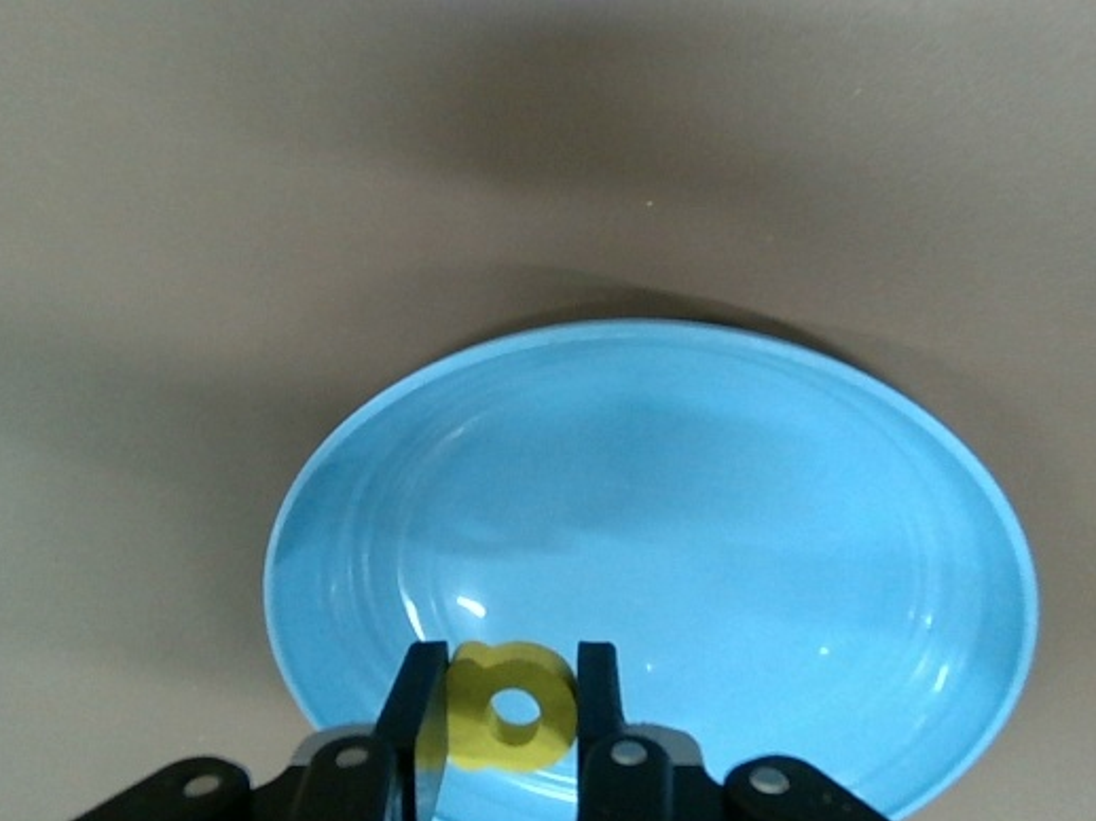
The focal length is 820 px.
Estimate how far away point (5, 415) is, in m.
0.224
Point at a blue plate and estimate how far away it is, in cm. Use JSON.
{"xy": [707, 498], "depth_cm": 21.4}
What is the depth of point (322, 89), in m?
0.176
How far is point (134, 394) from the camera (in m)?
0.218
